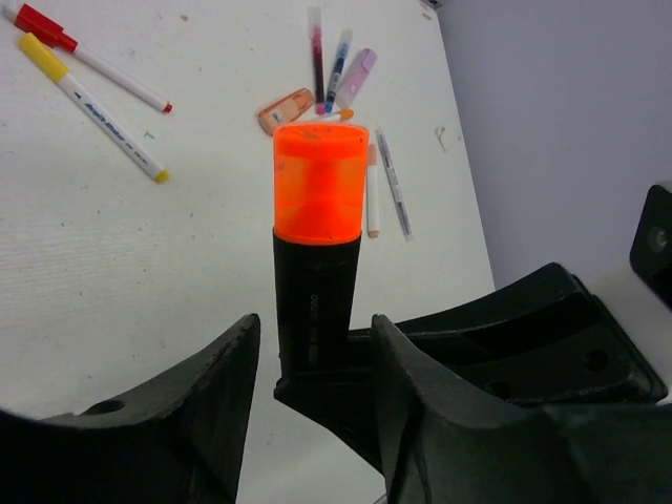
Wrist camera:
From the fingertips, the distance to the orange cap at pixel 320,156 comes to 2.6 inches.
